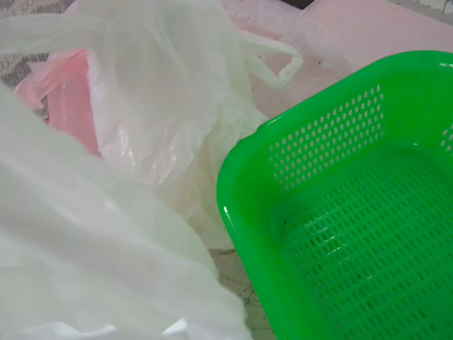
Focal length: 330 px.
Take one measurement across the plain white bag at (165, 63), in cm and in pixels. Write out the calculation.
Physical size ≈ 16.0 cm
Endpoints: (98, 143), (219, 0)
Apparent size = √((219 − 98)² + (143 − 0)²) = 187 px
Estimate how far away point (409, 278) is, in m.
0.30
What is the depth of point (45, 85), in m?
0.34
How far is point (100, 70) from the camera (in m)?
0.26
